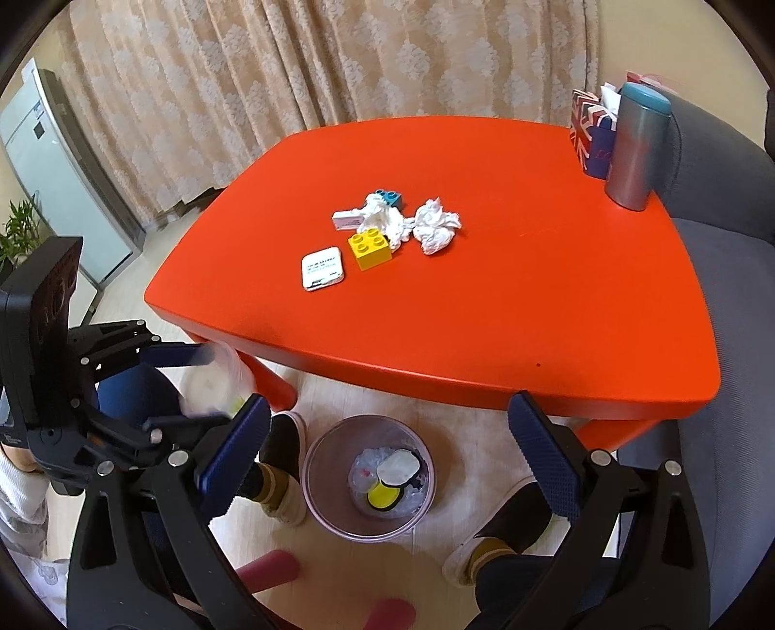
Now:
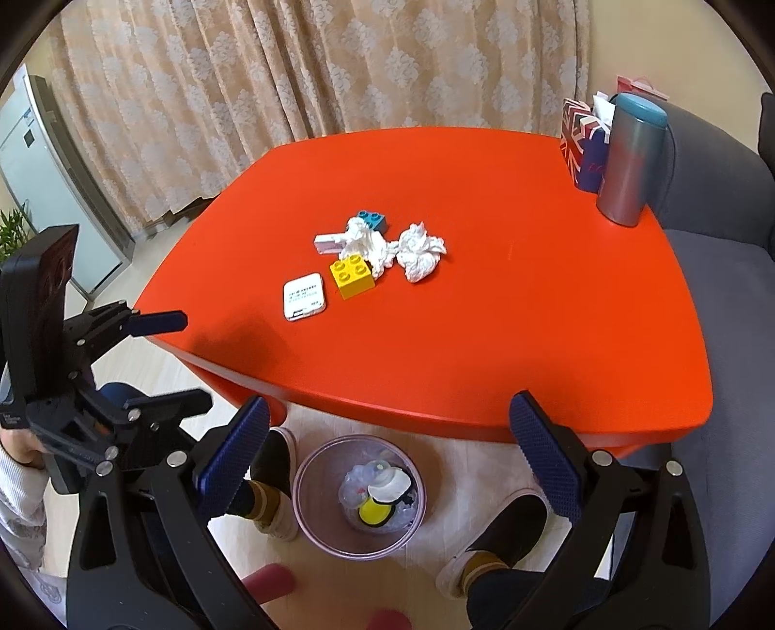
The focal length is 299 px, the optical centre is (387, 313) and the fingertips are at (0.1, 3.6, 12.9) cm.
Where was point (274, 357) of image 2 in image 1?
[292, 325]
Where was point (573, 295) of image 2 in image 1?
[583, 272]
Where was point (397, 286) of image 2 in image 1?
[414, 258]
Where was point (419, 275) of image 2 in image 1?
[435, 247]
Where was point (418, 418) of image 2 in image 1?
[435, 380]
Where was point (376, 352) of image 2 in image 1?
[393, 318]
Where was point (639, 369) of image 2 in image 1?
[645, 347]
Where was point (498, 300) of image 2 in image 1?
[511, 273]
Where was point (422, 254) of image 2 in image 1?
[437, 228]
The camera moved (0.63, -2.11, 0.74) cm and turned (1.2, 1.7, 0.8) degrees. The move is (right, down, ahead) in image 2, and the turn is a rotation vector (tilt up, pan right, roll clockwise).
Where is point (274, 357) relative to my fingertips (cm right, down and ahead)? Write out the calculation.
Same point in image 1: (292, 325)
Lens distortion: too large to triangulate
Estimated depth ~ 24.5 cm
Right of the camera ~ -9.8 cm
Down from the camera ~ 3.9 cm
From the fingertips = (right, down, depth) - fingertips = (-9.8, 3.9, 24.5) - (0.1, 3.6, 12.9) = (-9.9, 0.3, 11.6) cm
Is that point where the fingertips would close? no
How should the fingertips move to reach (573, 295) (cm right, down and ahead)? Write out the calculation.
Same point in image 1: (583, 272)
Lens distortion: too large to triangulate
Estimated depth ~ 22.9 cm
Right of the camera ~ 16.7 cm
Down from the camera ~ -1.6 cm
From the fingertips = (right, down, depth) - fingertips = (16.7, -1.6, 22.9) - (0.1, 3.6, 12.9) = (16.6, -5.2, 10.0) cm
Is that point where the fingertips would close? no
